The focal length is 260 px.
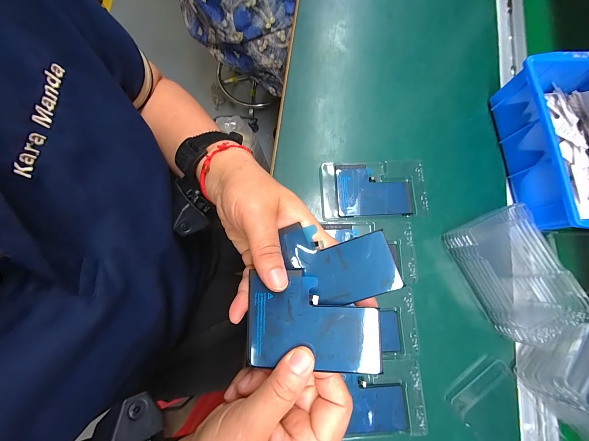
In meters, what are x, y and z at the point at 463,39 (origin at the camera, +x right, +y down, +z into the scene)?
(0.241, -0.258, 0.364)

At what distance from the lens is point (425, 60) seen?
0.36 m

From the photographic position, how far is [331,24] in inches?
14.61

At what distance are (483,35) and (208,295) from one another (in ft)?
1.86

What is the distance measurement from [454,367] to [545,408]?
0.10 m

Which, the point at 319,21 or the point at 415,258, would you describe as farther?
the point at 319,21

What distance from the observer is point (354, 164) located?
31.9cm

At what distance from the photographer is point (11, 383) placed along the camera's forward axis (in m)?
0.14

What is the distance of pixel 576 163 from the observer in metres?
0.29

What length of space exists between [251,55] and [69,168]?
2.093ft

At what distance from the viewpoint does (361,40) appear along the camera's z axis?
0.37m

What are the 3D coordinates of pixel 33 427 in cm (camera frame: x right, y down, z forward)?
(-15.3, 12.1, 14.9)

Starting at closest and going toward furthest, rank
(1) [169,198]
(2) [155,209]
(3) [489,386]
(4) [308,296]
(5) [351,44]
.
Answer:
(4) [308,296]
(2) [155,209]
(1) [169,198]
(3) [489,386]
(5) [351,44]

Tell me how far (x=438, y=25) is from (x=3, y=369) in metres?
0.57

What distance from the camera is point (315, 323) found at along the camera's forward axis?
0.17 m

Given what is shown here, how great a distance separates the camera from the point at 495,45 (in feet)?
1.18

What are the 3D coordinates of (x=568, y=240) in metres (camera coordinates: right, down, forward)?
(0.326, 0.023, 0.303)

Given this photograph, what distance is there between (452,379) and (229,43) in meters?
0.80

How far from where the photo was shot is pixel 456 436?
261 millimetres

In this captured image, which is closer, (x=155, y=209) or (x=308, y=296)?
(x=308, y=296)

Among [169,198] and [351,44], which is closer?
[169,198]

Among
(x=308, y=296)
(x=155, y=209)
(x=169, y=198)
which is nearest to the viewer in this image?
(x=308, y=296)

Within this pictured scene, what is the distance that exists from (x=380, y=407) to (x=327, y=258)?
20.2 cm
